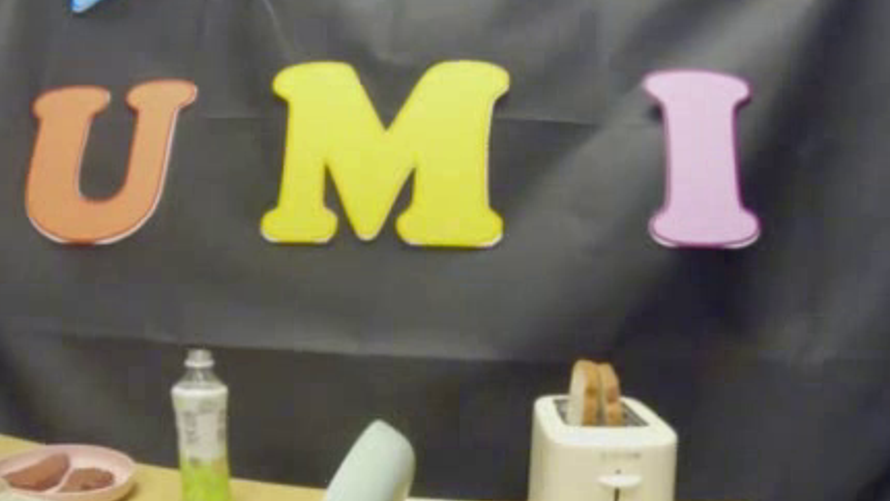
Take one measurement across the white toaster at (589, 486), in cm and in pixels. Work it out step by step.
Physical size ≈ 12.9 cm
Endpoints: (527, 484), (674, 490)
Size in pixels = √((674 - 527)² + (490 - 484)²) = 147 px
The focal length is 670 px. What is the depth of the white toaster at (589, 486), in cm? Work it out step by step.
Distance = focal length · physical size / size in pixels = 670 · 12.9 / 147 = 58.8 cm
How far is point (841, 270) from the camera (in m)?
0.869
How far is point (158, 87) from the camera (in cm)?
81.3
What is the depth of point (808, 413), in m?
0.865
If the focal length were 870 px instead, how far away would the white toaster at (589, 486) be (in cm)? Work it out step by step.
Distance = focal length · physical size / size in pixels = 870 · 12.9 / 147 = 76.3 cm
